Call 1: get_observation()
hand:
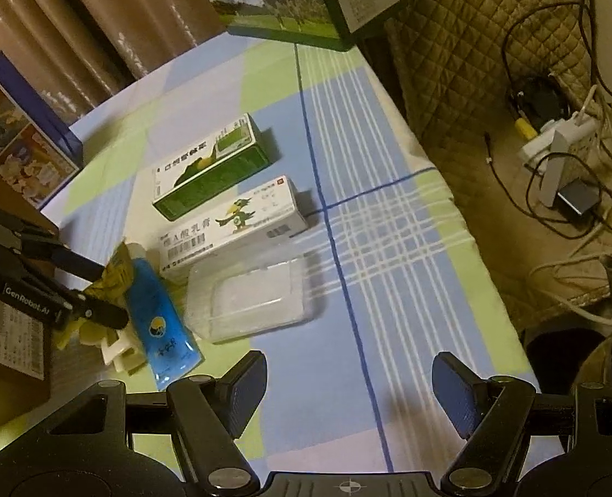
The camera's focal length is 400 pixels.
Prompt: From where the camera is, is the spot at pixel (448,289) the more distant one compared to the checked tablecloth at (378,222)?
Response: no

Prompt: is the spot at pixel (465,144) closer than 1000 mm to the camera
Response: yes

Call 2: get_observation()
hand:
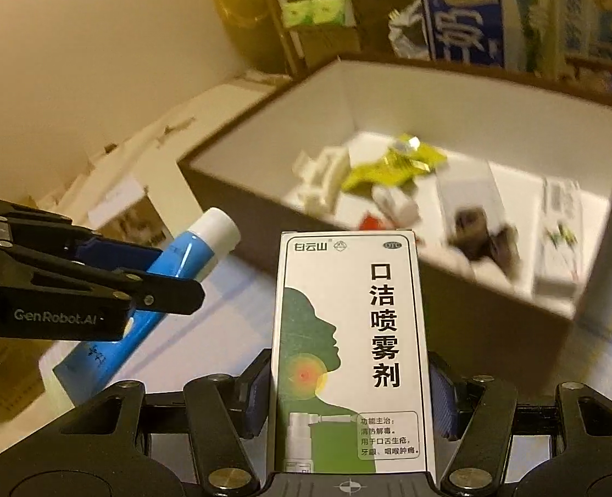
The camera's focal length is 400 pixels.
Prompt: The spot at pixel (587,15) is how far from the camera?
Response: 293 mm

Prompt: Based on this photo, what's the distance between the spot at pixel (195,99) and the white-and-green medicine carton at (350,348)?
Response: 1763 mm

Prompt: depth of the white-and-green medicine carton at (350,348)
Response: 127 mm

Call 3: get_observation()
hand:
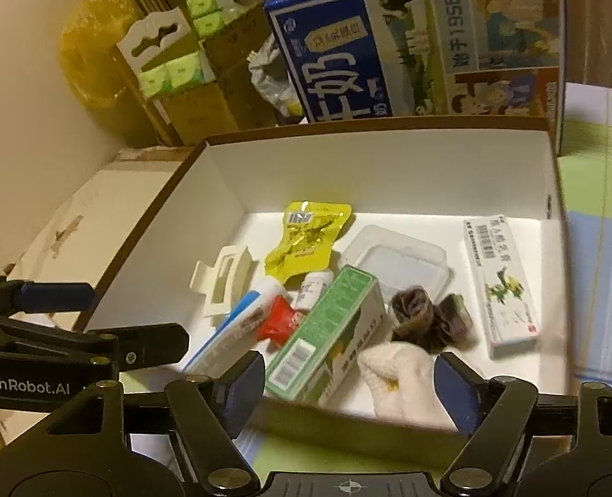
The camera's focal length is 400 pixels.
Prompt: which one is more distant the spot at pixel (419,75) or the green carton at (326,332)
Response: the spot at pixel (419,75)

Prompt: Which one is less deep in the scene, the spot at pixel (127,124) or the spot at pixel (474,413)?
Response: the spot at pixel (474,413)

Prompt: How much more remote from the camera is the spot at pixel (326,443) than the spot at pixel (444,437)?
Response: 99 mm

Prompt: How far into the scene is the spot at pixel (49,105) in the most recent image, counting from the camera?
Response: 1308 mm

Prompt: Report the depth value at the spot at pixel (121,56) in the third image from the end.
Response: 1438 mm

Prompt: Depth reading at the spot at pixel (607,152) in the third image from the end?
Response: 589 mm

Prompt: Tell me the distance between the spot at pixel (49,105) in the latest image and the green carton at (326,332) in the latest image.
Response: 1573 mm

